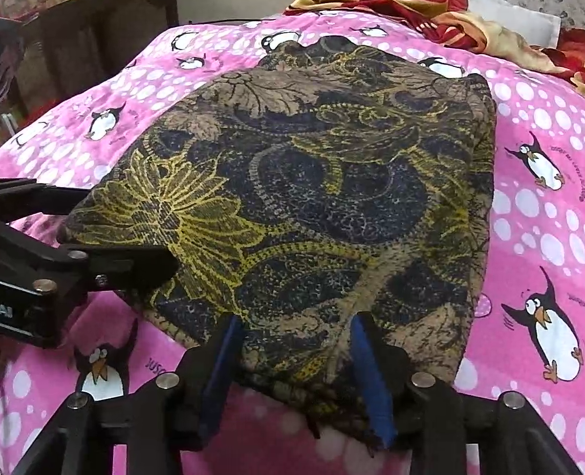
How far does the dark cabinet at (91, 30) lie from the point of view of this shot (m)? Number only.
1.047

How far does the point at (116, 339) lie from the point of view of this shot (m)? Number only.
0.123

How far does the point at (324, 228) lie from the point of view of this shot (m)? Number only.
0.122

